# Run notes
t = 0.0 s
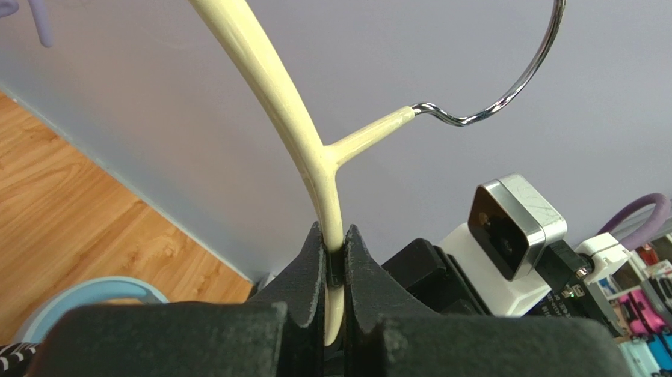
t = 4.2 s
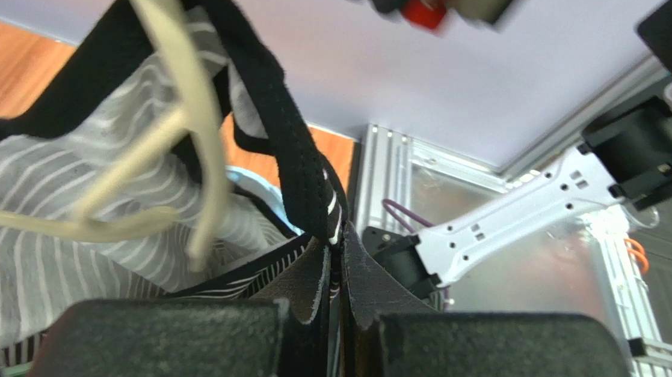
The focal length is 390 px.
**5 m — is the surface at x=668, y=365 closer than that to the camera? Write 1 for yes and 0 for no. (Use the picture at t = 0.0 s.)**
1

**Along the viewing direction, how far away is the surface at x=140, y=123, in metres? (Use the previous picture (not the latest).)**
Approx. 0.645 m

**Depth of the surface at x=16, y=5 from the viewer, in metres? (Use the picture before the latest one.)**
Approx. 0.244 m

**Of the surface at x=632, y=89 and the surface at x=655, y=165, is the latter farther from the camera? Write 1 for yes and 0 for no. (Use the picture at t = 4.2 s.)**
0

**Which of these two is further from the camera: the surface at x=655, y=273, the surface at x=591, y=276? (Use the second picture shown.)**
The surface at x=655, y=273

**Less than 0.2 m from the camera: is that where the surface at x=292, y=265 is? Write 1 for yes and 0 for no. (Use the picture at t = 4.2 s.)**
1

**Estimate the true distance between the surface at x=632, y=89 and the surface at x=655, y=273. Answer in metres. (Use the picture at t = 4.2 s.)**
Approx. 1.958 m

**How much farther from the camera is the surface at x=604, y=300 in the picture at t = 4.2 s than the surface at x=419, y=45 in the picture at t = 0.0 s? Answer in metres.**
0.193 m

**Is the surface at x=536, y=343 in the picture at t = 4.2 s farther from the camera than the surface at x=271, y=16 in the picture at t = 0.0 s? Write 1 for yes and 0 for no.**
0

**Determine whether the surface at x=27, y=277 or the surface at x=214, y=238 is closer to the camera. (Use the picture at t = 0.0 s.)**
The surface at x=27, y=277

